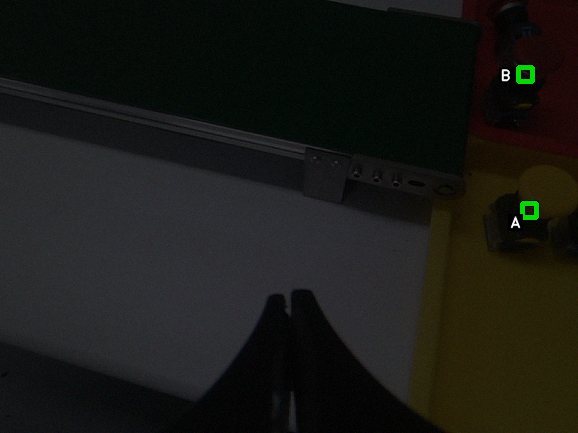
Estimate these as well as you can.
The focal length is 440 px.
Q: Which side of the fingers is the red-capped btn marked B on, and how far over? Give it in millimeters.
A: 180 millimeters right
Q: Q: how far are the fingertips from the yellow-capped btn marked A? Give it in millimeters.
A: 235 millimeters
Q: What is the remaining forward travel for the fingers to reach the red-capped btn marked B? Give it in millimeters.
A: 265 millimeters
